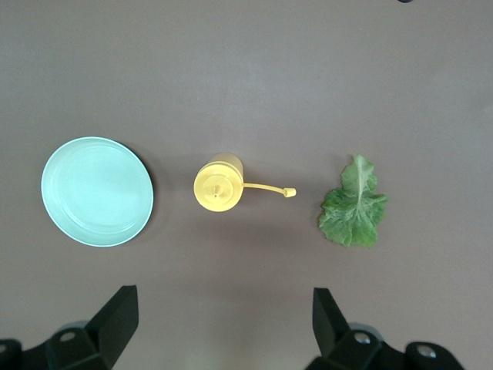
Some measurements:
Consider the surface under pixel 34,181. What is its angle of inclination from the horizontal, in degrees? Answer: Approx. 0 degrees.
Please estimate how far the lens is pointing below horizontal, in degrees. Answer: Approx. 79 degrees.
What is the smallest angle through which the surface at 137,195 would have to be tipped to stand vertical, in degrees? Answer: Approx. 77 degrees.
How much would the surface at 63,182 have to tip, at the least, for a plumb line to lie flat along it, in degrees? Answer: Approx. 73 degrees.
